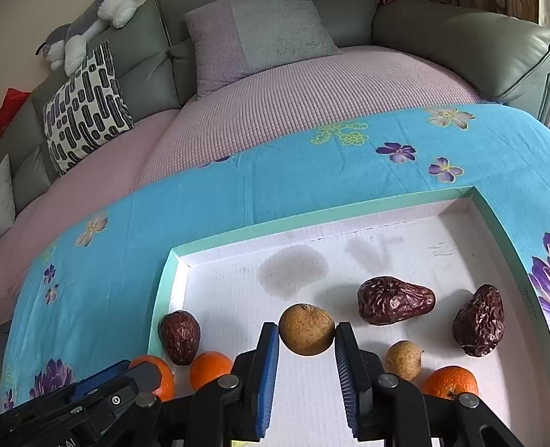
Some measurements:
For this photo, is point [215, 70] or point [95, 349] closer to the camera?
Point [95, 349], by the look of it.
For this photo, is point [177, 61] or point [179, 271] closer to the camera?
Point [179, 271], by the look of it.
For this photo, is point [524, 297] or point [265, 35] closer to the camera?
Point [524, 297], by the look of it.
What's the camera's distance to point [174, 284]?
24.5 centimeters.
